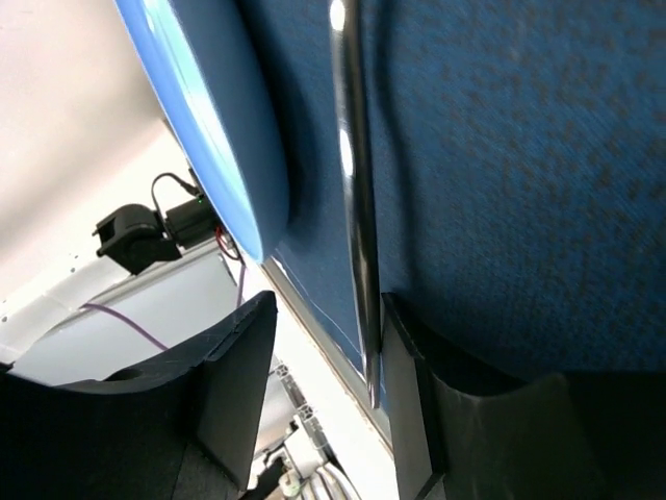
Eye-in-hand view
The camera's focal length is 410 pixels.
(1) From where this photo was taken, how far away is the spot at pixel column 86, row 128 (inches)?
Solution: That's 28.0 inches.
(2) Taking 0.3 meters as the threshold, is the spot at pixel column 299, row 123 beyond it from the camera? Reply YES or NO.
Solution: NO
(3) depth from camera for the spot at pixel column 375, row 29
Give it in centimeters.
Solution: The spot at pixel column 375, row 29 sits about 7.9 centimeters away.
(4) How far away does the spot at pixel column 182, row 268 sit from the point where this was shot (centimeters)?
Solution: Maybe 92.5 centimeters.
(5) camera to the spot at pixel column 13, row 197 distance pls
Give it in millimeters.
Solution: Roughly 709 millimeters from the viewpoint.
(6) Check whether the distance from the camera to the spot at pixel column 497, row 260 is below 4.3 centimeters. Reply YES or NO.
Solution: NO
